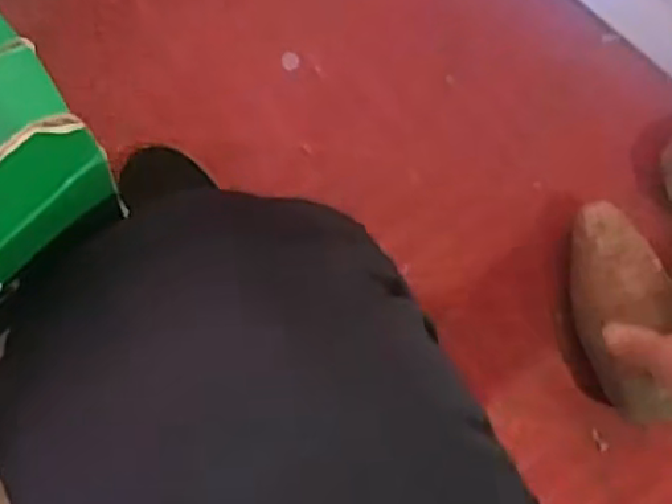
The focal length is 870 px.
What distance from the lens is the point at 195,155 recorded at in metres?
0.669

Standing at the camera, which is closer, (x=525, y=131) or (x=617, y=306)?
(x=617, y=306)

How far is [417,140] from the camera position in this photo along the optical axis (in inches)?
27.69

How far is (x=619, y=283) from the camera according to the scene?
646 mm

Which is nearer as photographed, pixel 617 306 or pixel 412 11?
pixel 617 306

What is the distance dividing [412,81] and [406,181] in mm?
82

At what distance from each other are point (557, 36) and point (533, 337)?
0.802ft

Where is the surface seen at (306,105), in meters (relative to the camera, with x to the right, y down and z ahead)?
(-0.026, -0.115, 0.680)

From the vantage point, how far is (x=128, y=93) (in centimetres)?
66.2

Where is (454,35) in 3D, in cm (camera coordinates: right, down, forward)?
(9.1, -17.5, 72.0)

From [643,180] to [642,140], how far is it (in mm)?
32

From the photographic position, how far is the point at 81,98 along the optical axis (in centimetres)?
65.9

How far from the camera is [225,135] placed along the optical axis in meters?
0.674

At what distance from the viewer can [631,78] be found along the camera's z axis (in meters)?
0.739

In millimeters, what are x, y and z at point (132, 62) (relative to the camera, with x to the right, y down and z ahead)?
(-160, -148, 663)

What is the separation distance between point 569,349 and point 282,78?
29.9 cm

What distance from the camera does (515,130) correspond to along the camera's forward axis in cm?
71.9

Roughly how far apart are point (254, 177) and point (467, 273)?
0.182 m

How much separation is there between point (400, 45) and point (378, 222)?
145mm

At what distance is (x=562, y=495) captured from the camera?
68.0 centimetres
